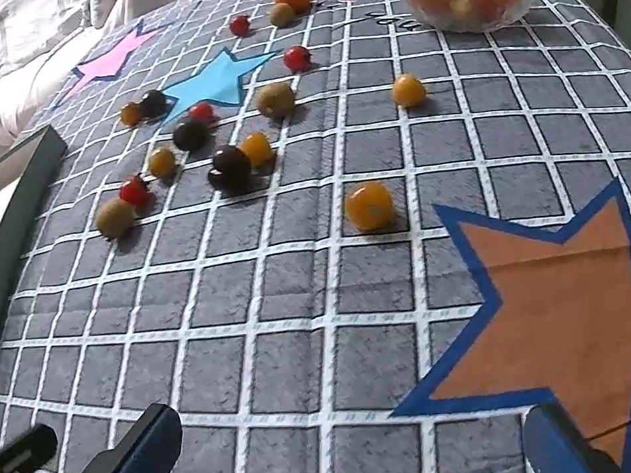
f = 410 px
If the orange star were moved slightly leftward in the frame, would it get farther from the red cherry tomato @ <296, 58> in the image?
No.
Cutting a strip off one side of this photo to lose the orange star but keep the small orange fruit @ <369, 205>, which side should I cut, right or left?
Right.
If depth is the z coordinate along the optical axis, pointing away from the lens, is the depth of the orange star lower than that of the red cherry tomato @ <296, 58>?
Yes.
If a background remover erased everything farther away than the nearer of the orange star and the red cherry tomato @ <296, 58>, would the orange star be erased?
No.
